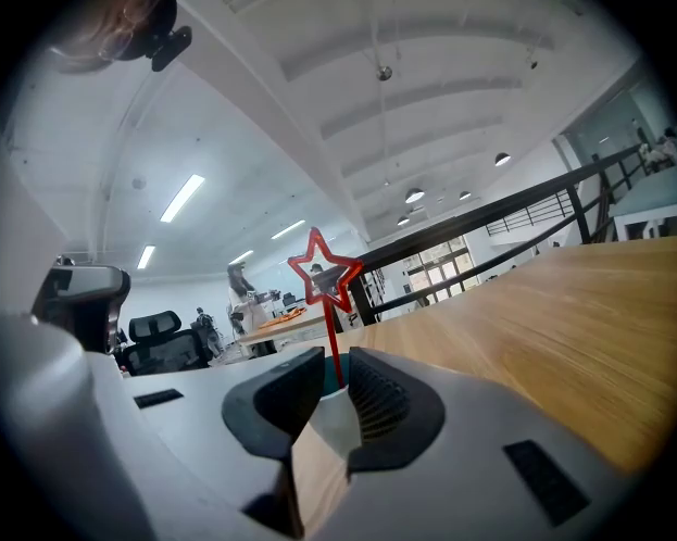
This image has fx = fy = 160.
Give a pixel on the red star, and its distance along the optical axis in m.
(322, 277), 0.81 meters

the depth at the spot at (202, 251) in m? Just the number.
5.22

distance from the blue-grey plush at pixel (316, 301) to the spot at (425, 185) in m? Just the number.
blue-grey plush not visible

